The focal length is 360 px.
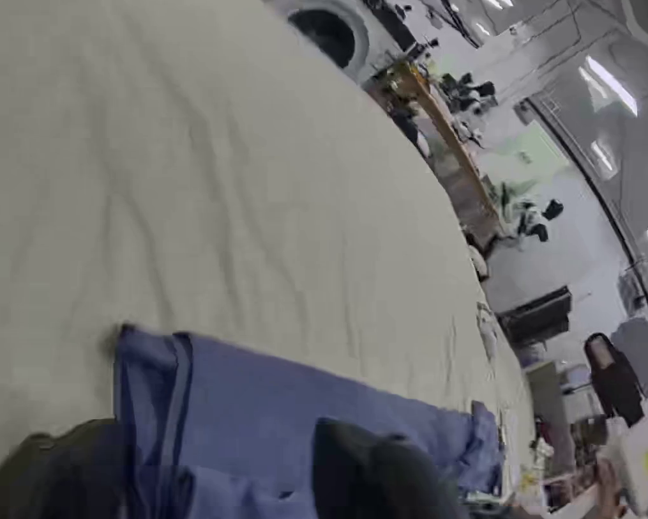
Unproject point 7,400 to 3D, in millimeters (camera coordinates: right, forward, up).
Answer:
(-117, 95, -57)

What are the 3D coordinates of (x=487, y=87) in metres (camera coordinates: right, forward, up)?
(2.233, 4.176, 2.129)

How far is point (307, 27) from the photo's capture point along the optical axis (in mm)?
1356

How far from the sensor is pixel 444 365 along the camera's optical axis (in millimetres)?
577

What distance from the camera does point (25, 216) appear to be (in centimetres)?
12.5

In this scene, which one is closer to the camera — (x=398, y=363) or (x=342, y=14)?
(x=398, y=363)

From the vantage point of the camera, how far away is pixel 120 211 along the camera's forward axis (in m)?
0.176

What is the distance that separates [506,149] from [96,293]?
20.560 feet

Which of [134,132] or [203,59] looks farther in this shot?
[203,59]

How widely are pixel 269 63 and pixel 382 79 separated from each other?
4.516 ft

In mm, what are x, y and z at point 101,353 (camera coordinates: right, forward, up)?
(-99, 139, -44)

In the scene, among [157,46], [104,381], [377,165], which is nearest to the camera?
[104,381]

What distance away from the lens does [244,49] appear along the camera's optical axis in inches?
17.46

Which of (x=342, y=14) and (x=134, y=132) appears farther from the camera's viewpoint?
(x=342, y=14)

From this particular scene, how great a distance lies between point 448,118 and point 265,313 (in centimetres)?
225.5

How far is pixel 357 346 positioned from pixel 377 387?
0.050 metres

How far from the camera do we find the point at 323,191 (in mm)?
423

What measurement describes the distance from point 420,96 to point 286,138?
1.592 m

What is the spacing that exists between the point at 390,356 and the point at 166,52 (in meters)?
0.392

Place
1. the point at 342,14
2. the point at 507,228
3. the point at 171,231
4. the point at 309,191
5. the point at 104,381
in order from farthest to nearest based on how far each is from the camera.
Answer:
the point at 507,228, the point at 342,14, the point at 309,191, the point at 171,231, the point at 104,381

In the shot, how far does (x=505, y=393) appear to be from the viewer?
1.012 m

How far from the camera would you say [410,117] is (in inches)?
176.31

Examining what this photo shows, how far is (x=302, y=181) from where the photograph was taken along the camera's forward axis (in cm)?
38.8
